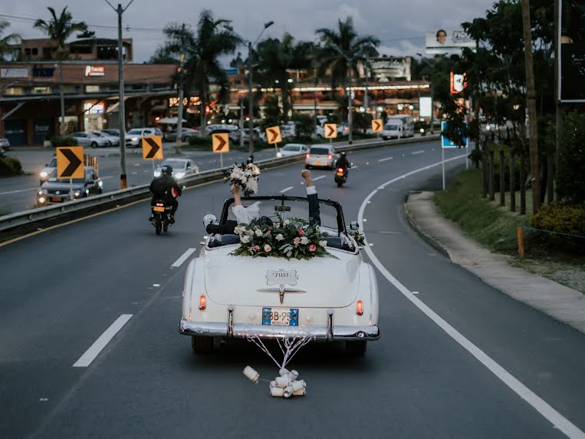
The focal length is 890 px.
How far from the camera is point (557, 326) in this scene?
11.8m

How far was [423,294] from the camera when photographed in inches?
577

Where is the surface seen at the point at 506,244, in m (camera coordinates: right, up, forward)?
(5.15, -0.60, 21.44)

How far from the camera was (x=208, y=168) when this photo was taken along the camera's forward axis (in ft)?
189

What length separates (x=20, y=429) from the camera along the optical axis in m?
6.74

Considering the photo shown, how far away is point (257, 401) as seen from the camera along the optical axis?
25.2 ft

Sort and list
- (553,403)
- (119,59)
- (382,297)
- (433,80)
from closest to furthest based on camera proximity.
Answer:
(553,403), (382,297), (119,59), (433,80)

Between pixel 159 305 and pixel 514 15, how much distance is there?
78.4 ft

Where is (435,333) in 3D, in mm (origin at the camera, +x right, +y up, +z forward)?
(1778, -1412, 11038)

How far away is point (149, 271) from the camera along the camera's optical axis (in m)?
16.6

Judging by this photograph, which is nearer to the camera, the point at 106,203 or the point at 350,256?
the point at 350,256

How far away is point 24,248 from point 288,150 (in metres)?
46.3

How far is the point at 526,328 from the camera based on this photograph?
38.2 feet

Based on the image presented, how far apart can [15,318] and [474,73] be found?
87.0ft

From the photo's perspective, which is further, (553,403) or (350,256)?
(350,256)

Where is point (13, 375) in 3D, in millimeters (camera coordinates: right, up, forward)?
(-2670, -1493, 8451)

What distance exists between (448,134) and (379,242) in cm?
1360

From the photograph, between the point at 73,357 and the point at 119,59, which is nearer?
the point at 73,357

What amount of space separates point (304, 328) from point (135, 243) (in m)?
13.5

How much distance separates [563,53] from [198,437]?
1634cm

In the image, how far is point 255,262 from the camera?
30.0ft

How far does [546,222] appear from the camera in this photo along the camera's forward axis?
64.8 feet

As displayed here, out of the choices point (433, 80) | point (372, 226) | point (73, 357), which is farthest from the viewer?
point (433, 80)
